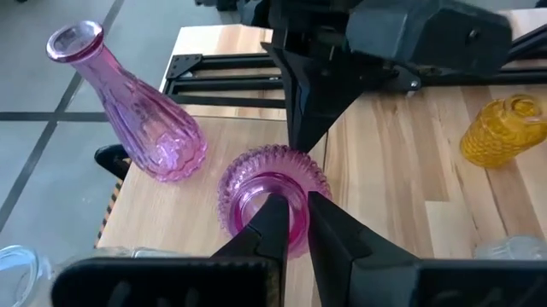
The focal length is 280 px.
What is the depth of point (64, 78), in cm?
187.7
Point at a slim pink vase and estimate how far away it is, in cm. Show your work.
Pixel: (158, 132)
Edges: (55, 32), (193, 171)
Apparent size = √((193 − 55)² + (171 − 32)²) = 196 px
Actual size ≈ 14.6 cm
Depth = focal length × actual size / apparent size = 280 × 14.6 / 196 = 20.9 cm
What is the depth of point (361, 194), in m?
0.39
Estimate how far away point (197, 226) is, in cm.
24.5
